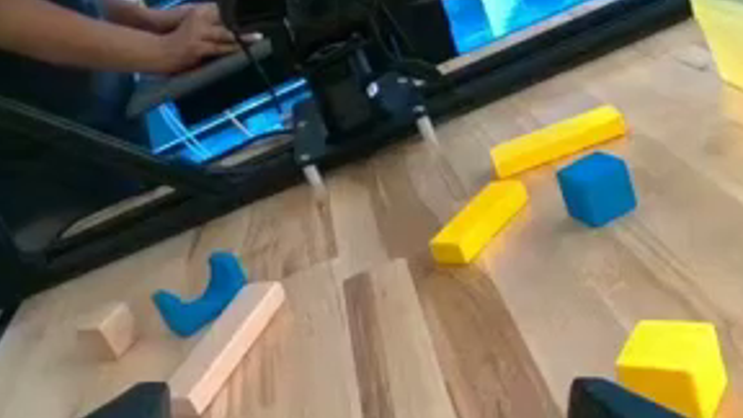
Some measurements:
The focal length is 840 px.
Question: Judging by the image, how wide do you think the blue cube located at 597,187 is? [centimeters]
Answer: The physical width of the blue cube located at 597,187 comes out to 4cm.

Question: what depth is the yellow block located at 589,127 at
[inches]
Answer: Along the camera's viewing axis, the yellow block located at 589,127 is 23in out.

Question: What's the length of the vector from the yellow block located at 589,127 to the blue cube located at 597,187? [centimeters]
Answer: Measured in 3D, the distance from the yellow block located at 589,127 to the blue cube located at 597,187 is 12cm.

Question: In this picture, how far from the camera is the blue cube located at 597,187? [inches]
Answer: From where the picture was taken, the blue cube located at 597,187 is about 19in away.

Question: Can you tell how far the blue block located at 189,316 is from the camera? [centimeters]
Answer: In camera coordinates, the blue block located at 189,316 has a depth of 58cm.

